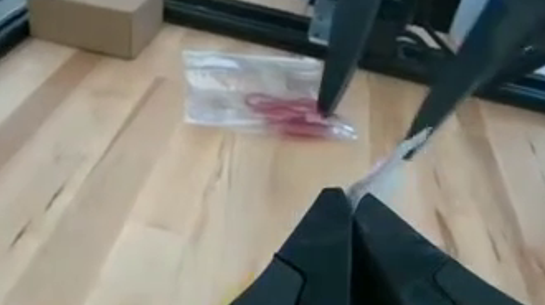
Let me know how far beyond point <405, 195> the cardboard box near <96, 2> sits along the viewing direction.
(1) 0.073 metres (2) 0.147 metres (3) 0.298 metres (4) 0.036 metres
(1) 0.073 metres
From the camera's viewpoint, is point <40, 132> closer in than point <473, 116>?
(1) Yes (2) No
(1) Yes
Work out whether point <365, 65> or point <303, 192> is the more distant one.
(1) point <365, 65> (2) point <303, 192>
(1) point <365, 65>
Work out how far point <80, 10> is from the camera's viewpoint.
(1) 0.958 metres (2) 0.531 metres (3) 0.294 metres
(2) 0.531 metres
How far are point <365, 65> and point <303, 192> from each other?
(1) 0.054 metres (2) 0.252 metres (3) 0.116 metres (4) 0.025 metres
(2) 0.252 metres
